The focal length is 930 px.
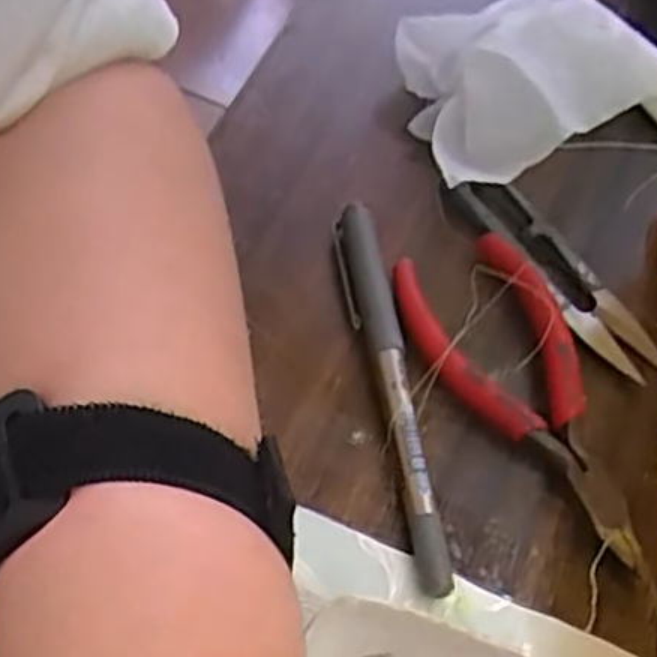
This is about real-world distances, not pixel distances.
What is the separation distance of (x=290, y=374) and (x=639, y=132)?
0.606 feet

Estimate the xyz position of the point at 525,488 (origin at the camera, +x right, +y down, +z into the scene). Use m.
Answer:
(0.060, 0.050, 0.290)

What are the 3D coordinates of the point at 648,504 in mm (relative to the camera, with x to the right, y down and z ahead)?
(95, 53, 284)

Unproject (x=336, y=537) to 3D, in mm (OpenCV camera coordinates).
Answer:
(3, 63, 274)

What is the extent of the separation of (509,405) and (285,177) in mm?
121

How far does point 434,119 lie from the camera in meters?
0.363

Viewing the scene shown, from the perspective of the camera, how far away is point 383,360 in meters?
0.300

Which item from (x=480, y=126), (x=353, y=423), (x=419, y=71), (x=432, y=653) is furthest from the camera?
(x=419, y=71)

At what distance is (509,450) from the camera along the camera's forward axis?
29.5 centimetres

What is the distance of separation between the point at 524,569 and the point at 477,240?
0.384 ft

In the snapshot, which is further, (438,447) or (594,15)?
(594,15)

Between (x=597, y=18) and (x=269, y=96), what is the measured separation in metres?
0.130

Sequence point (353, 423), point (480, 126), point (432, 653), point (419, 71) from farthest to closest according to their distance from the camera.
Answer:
point (419, 71), point (480, 126), point (353, 423), point (432, 653)

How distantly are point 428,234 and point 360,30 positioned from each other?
104 millimetres

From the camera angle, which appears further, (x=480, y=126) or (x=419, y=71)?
(x=419, y=71)

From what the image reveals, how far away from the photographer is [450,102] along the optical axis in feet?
1.156

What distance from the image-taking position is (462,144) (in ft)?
1.145

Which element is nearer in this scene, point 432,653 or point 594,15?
point 432,653

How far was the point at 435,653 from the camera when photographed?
240 millimetres

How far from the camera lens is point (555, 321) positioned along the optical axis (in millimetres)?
316

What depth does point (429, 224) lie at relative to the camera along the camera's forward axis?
0.350m

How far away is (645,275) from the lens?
0.358 m
